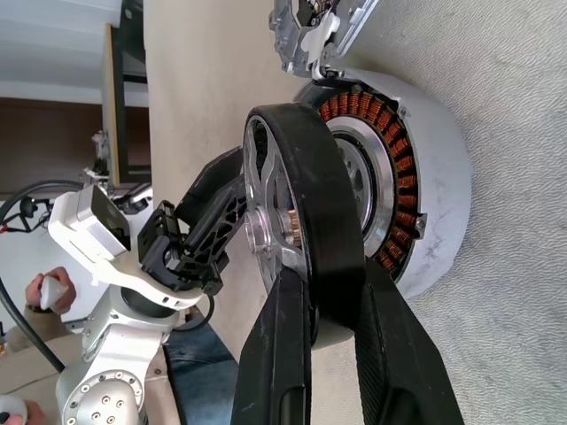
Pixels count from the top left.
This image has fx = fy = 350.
Between the motor housing at 416,203 and the rotor at 305,187, the one closer to the camera is the rotor.
The range from the camera to the point at 233,106 is 28 centimetres.
From the lens, the point at 454,382 is about 13 centimetres away.
